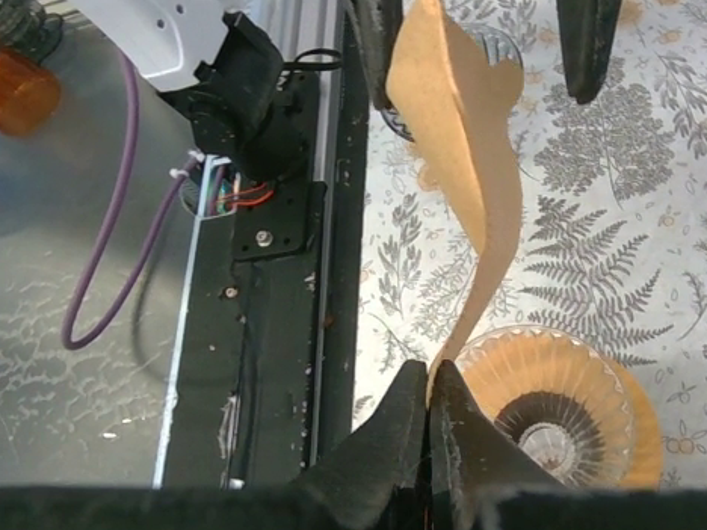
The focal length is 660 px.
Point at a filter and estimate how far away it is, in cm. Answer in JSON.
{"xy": [546, 385], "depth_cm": 33.6}
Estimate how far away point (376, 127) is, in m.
0.592
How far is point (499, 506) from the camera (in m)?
0.034
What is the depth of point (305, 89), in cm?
62.4
